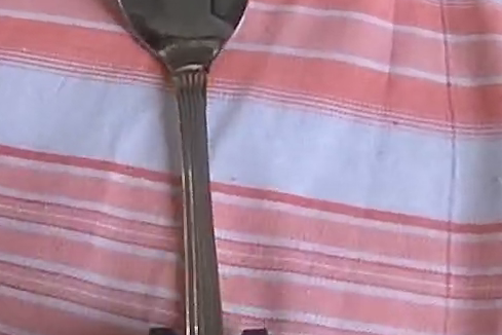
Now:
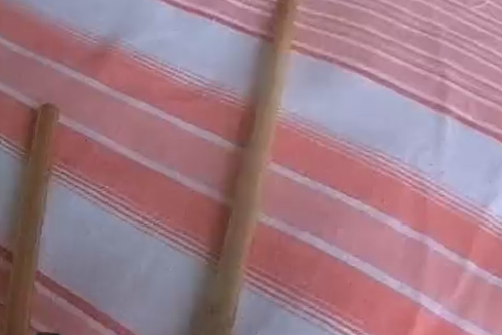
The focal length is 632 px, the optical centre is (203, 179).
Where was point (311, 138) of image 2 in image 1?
out of view
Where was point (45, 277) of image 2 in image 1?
out of view
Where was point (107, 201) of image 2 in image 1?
out of view
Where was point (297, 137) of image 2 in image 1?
out of view
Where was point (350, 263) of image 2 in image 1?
out of view
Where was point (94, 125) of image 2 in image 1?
out of view
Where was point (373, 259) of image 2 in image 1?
out of view
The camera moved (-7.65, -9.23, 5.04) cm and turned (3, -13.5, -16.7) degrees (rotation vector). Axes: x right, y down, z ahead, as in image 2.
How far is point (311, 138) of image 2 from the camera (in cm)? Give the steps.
Match in image 1: out of view, so can't triangulate
Depth by eye ~ 18.6 cm
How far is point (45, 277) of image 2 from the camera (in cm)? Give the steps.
Match in image 1: out of view, so can't triangulate
Depth by eye ~ 16.5 cm
